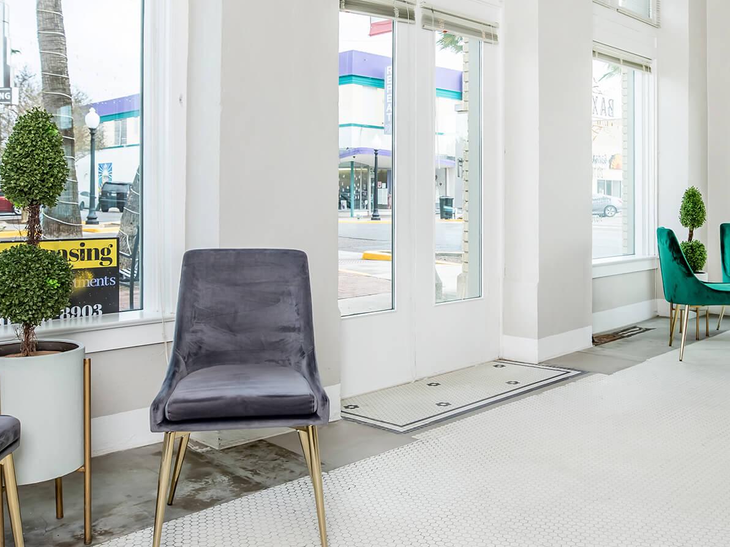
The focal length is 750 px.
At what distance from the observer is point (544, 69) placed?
509 cm

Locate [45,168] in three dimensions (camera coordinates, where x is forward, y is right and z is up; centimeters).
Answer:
(262, -108, 37)

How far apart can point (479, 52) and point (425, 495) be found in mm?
3265

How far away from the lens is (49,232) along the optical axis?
134 inches

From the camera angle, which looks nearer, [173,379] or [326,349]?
[173,379]

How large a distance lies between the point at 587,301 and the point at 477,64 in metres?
2.02

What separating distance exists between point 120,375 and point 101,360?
0.12 m

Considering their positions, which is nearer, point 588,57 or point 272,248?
point 272,248

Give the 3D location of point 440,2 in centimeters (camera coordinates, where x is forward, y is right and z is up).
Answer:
(474, 50, 178)

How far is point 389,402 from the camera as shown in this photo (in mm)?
4315

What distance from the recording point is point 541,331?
17.3ft

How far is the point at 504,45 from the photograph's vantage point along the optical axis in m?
5.22

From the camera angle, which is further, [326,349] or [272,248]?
[326,349]

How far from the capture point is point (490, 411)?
13.4ft

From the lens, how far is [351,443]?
11.8 feet

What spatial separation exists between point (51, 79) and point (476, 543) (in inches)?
100

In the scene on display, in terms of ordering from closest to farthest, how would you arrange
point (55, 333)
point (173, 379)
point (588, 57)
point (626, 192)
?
point (173, 379)
point (55, 333)
point (588, 57)
point (626, 192)

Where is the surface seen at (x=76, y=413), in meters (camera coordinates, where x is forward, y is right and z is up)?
(2.70, -0.97, -0.47)

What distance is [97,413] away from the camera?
3407 mm

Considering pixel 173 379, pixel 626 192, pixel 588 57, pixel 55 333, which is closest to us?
pixel 173 379

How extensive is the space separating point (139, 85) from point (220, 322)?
131cm

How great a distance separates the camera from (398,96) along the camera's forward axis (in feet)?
14.9

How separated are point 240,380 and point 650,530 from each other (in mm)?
1486
